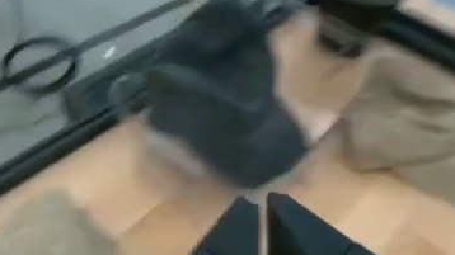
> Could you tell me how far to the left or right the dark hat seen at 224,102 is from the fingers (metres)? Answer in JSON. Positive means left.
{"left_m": 0.008}
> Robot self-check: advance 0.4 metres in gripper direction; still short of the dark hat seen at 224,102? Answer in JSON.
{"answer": false}
